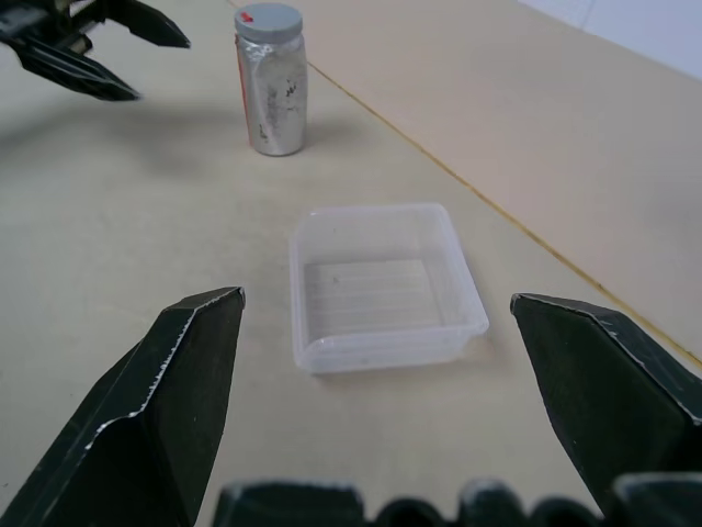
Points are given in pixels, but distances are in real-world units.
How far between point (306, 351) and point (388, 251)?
0.106 metres

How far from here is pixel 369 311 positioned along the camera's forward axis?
274 millimetres

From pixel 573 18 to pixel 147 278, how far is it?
64.5cm

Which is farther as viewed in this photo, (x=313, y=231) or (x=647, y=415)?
(x=313, y=231)

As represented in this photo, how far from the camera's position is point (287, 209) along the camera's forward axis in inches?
13.16

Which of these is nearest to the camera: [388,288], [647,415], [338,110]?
[647,415]

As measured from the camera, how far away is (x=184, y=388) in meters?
0.067

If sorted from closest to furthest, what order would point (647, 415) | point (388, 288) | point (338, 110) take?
point (647, 415), point (388, 288), point (338, 110)

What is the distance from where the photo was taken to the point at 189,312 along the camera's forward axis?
0.245 feet

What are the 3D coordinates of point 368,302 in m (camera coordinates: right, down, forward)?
(0.014, 0.025, 0.279)

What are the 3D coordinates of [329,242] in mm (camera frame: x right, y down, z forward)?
(-12, -16, 306)

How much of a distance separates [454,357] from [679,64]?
0.516 meters

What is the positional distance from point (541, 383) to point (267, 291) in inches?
8.34

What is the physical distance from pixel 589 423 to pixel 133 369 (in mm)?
75

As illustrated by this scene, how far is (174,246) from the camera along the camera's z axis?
0.303 m

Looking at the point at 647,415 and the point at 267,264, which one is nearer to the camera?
the point at 647,415

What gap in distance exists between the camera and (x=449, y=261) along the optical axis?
29.0 centimetres

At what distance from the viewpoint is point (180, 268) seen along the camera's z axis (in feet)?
0.952

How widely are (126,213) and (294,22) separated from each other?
7.42 inches

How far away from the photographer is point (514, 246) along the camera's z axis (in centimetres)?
31.8

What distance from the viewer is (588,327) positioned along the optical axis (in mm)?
74

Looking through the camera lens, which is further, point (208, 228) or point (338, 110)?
point (338, 110)

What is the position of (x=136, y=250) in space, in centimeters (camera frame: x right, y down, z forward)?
(-14.6, -0.9, 29.9)
